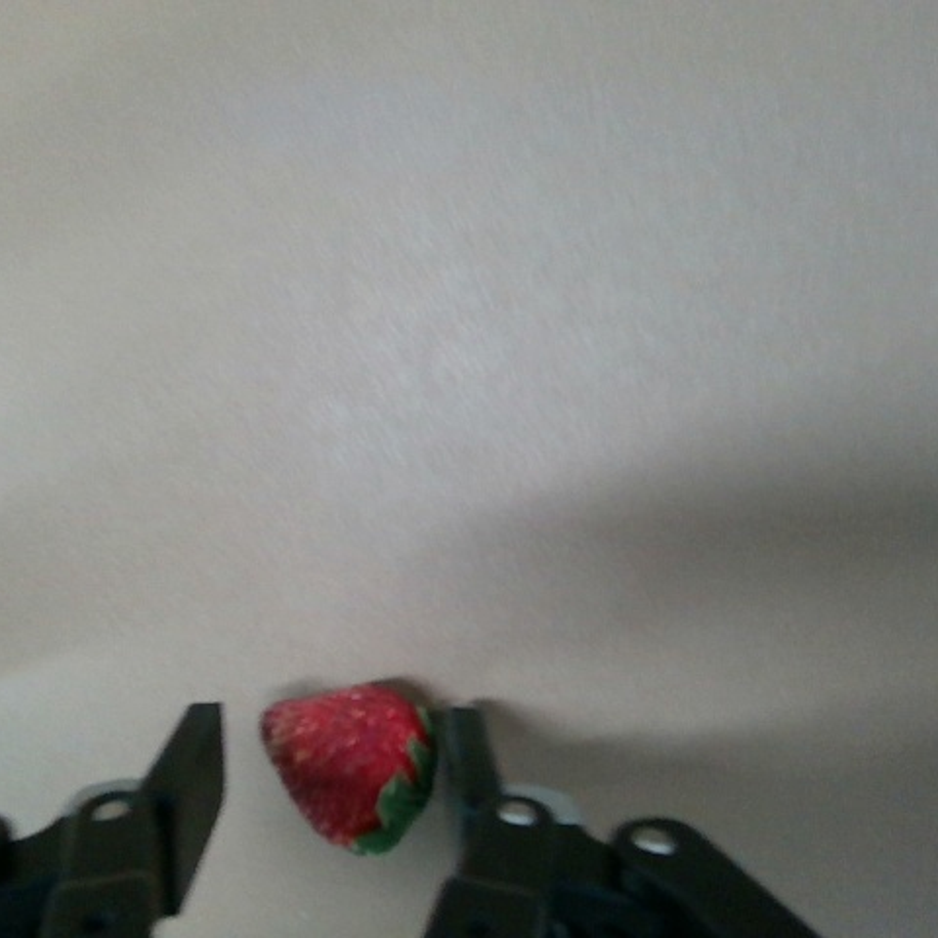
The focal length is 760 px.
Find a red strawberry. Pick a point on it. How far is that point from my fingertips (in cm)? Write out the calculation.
Where the fingertips would meet: at (338, 747), depth ≈ 16.4 cm
Red strawberry: at (350, 751), depth ≈ 14.8 cm
Ahead = object depth − fingertip depth = 14.8 − 16.4 = -1.6 cm
Right of the fingertips ≈ 0.4 cm
Down from the fingertips ≈ -0.5 cm
Distance = √(ahead² + right² + down²) = √((-1.6)² + 0.4² + (-0.5)²) = 1.7 cm
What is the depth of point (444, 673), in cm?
15.9
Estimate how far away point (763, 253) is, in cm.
13.5
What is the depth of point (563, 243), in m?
0.146
